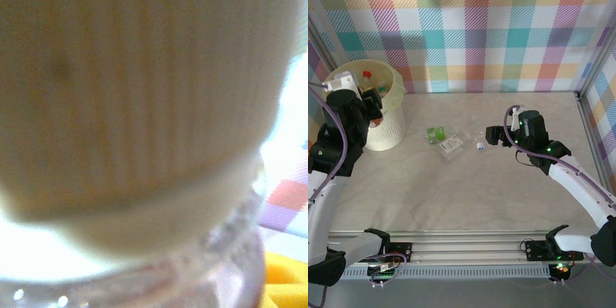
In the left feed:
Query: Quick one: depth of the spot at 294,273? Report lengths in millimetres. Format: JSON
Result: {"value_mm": 66}
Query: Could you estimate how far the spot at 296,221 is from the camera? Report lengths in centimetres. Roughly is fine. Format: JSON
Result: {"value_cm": 68}
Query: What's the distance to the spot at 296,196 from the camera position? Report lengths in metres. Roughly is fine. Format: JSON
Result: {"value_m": 0.63}
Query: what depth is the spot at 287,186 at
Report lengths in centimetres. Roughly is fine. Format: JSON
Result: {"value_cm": 62}
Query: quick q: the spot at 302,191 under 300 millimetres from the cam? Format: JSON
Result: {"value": false}
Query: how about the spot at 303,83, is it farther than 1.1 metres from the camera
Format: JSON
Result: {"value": false}
